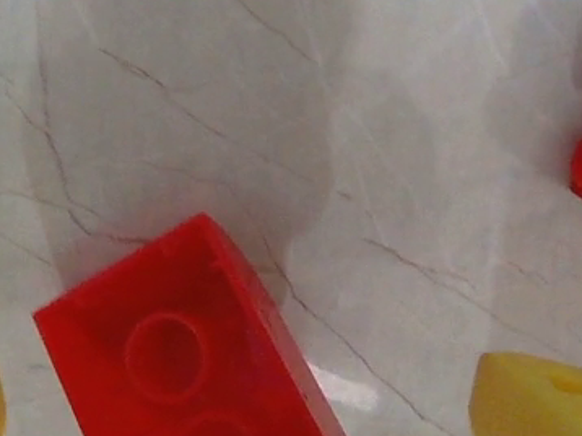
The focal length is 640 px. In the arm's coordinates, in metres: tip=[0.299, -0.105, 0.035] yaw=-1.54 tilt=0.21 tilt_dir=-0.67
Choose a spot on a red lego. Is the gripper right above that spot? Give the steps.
Red lego: pixel (200, 379)
Where the gripper would land: (236, 388)
Gap right in the picture ≈ -0.006 m
Gap up in the picture ≈ 0.005 m
Picture right, in the arm's axes = (cos(yaw), sin(yaw)) = (cos(-1.54), sin(-1.54)) = (0.031, -1.000)
Picture up, in the arm's axes = (-sin(yaw), cos(yaw)) = (1.000, 0.031)
Move = gap right × picture right + gap up × picture up = -0.006 × (0.031, -1.000) + 0.005 × (1.000, 0.031) = (0.005, 0.006) m
Target = tip + move = (0.299, -0.105) + (0.005, 0.006) = (0.304, -0.099) m
Length of the move = √(0.005² + 0.006²) = 0.008 m
Lined up (within 0.02 m)? 0.008 < 0.02, so yes
